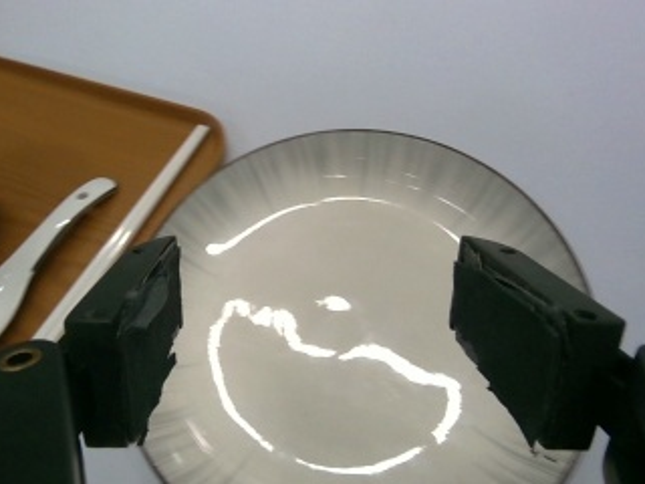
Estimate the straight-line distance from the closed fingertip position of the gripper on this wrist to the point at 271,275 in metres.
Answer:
0.100

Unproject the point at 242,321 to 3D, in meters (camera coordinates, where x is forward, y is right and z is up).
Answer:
(0.199, -0.037, -0.037)

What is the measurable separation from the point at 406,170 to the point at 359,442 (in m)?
0.125

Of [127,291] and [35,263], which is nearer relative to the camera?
[127,291]

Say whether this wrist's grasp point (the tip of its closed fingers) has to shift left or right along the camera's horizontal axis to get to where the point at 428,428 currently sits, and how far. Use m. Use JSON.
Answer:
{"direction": "right", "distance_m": 0.042}

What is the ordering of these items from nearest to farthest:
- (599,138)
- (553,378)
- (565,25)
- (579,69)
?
(553,378), (599,138), (579,69), (565,25)

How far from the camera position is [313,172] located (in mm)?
225

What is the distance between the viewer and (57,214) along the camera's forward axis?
22.8cm

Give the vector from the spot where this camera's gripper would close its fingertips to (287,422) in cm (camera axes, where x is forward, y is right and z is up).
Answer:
(6.0, -1.2, -6.5)

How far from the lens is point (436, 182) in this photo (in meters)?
0.214

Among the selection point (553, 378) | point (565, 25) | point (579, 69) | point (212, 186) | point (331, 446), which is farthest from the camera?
point (565, 25)

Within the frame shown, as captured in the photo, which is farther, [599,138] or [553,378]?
[599,138]

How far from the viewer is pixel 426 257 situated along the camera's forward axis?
8.16 inches

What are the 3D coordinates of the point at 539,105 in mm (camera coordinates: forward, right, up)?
(260, 122, 77)

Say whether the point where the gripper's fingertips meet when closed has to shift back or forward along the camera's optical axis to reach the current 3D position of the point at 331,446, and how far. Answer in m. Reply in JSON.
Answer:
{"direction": "forward", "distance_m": 0.055}

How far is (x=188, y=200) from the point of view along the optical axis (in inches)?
8.12

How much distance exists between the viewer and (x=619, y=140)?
24.3 cm

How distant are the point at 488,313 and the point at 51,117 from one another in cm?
32.0

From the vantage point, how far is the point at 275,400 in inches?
7.01

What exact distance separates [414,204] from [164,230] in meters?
0.120

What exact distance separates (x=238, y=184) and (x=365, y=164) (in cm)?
6.5

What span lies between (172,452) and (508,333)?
125 millimetres

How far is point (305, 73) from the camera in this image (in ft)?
0.967

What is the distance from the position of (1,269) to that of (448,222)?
8.94 inches

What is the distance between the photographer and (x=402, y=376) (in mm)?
181

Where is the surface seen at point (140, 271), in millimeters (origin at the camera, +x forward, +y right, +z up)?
(81, -35, -6)

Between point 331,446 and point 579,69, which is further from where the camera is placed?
point 579,69
